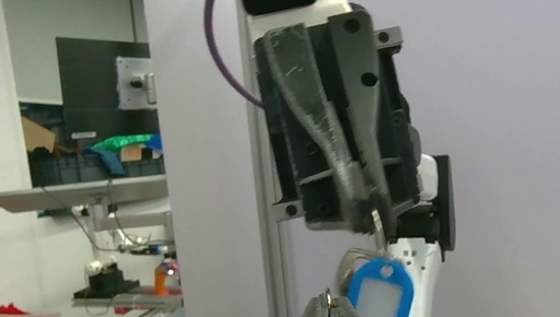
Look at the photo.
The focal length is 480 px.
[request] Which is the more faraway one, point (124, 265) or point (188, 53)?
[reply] point (124, 265)
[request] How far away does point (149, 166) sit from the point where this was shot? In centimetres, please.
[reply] 378.7cm
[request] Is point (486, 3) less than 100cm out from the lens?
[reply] yes
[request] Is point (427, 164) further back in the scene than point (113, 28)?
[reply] no
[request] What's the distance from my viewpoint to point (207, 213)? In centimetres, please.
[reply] 107.1cm
